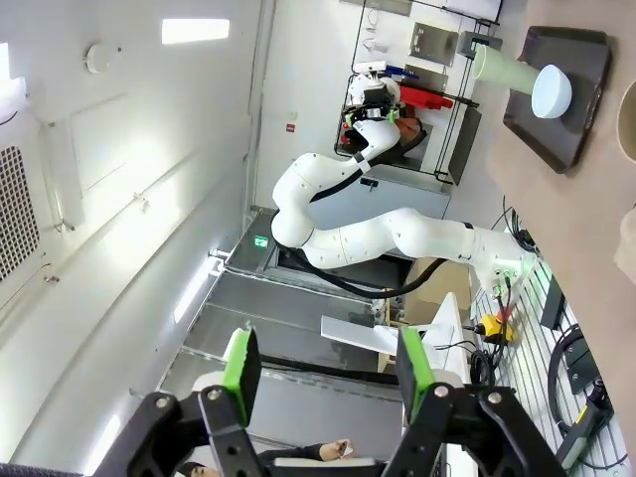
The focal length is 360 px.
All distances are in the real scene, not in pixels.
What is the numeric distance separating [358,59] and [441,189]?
1.88 meters

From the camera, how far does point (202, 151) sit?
297.9cm

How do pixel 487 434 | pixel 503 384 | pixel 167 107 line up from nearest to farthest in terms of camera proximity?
pixel 487 434 < pixel 503 384 < pixel 167 107

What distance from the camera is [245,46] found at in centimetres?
329.3

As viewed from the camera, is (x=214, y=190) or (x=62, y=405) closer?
(x=62, y=405)

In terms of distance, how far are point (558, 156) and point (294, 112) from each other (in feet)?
13.05

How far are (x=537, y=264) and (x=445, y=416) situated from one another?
0.92 metres

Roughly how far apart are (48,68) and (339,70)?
3.30 meters

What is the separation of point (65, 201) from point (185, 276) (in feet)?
5.94

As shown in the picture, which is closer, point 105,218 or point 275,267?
point 105,218

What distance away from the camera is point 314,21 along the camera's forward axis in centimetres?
356.1

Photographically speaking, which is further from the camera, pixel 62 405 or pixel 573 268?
pixel 62 405

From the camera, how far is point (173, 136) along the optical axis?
2450mm

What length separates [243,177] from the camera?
428.9 centimetres

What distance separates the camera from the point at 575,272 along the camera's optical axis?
489mm

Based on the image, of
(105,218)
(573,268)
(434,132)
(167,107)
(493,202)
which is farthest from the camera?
(434,132)

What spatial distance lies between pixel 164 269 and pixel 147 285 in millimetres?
259

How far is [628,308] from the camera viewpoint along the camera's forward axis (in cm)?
34.7

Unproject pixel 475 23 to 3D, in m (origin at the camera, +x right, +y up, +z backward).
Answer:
(1.681, 2.450, -3.191)

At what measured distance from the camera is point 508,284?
2.961 ft

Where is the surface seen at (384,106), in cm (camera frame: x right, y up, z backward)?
(16.5, 37.5, -91.4)

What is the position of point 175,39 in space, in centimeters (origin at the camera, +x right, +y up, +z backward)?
(-102.7, 144.2, -208.4)

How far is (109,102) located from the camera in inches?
64.81
